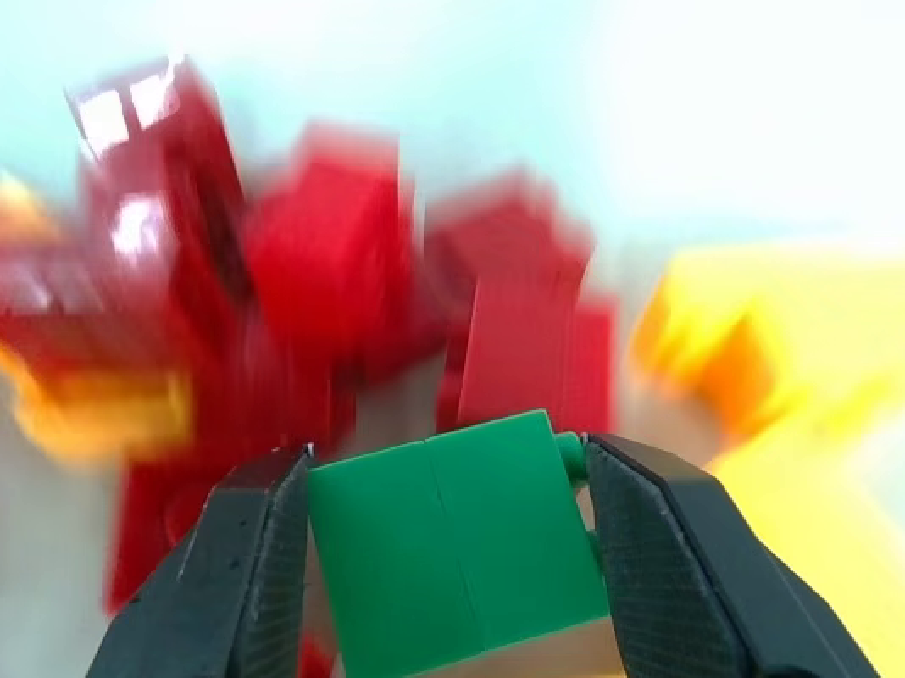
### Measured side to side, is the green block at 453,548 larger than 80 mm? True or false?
false

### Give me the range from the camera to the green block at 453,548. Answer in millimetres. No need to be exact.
96

